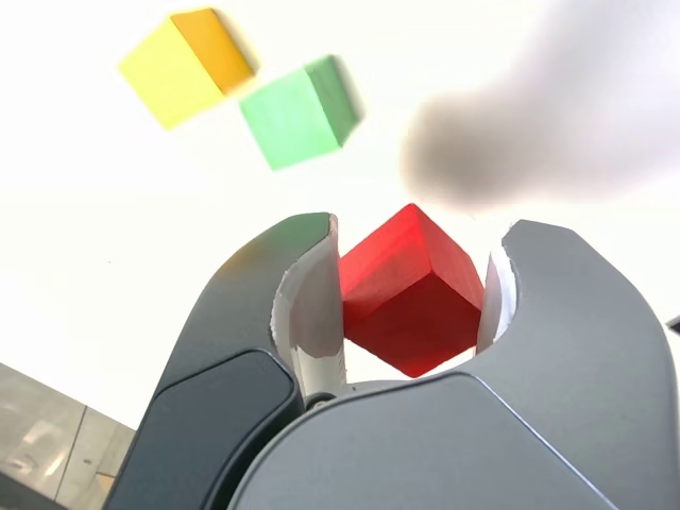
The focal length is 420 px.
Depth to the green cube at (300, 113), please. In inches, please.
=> Approx. 7.3 in.
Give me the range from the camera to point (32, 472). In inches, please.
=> Approx. 110.9 in.
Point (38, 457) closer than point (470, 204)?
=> No.
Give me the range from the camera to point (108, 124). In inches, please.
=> Approx. 10.2 in.
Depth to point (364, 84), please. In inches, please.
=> Approx. 8.3 in.
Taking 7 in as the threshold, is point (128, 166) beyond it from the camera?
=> Yes.
